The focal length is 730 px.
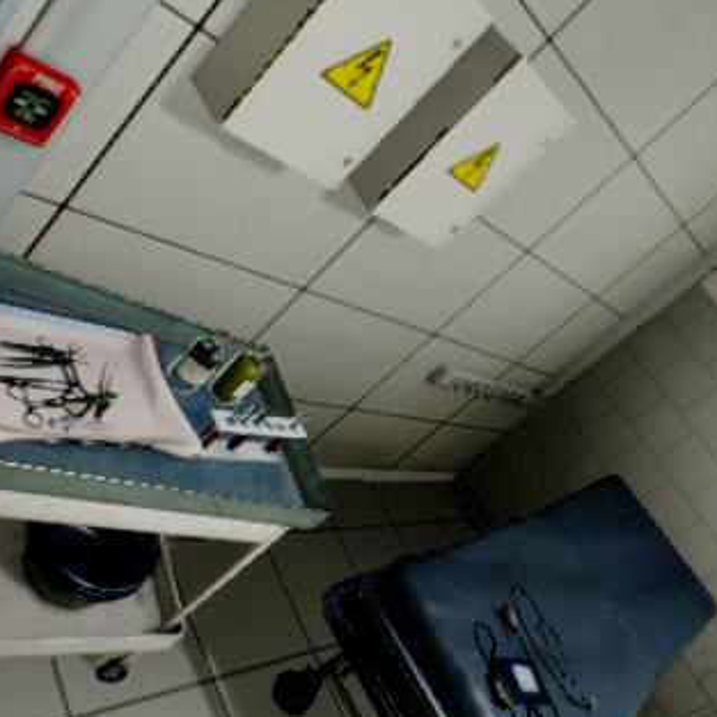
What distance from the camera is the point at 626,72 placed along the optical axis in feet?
7.14

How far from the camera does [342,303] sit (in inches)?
96.3

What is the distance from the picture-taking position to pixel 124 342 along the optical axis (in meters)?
1.65

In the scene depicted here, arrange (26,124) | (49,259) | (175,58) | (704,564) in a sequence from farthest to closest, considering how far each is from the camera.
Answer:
(704,564), (49,259), (175,58), (26,124)

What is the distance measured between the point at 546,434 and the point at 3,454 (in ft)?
11.4

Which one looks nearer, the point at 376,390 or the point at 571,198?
the point at 571,198

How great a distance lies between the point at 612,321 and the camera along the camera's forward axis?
12.3ft

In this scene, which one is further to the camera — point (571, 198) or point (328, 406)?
point (328, 406)

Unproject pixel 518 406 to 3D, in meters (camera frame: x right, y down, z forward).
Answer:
(0.88, 0.27, 3.96)

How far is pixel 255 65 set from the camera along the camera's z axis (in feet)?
4.64

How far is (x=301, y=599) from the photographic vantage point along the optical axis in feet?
9.32

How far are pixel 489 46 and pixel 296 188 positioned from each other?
58 centimetres

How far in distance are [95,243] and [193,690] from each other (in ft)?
4.47

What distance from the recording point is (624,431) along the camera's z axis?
4011mm

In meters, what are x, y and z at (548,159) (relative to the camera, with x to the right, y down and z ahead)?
(0.61, -0.63, 2.34)

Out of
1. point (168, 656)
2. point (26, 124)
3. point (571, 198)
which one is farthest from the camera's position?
point (571, 198)

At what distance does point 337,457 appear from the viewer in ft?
11.4

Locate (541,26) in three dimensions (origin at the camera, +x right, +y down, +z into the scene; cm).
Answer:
(47, -84, 187)

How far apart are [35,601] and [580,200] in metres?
2.14

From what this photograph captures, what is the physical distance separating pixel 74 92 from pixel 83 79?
0.04 metres

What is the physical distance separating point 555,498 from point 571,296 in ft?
4.69

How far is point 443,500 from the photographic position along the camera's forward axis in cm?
434

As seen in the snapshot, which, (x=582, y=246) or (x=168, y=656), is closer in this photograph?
(x=168, y=656)
